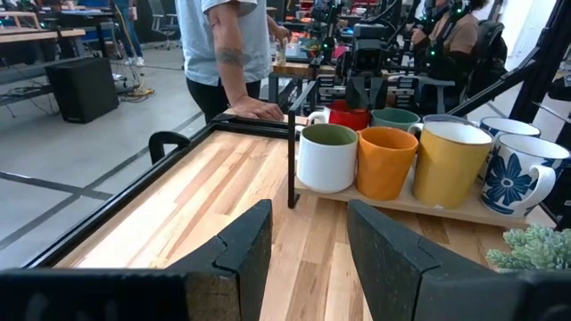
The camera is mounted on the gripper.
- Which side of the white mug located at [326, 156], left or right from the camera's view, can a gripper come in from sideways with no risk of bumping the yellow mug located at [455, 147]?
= left
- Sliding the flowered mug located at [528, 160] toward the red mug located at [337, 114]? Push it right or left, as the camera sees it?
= left
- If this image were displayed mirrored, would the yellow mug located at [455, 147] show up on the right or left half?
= left
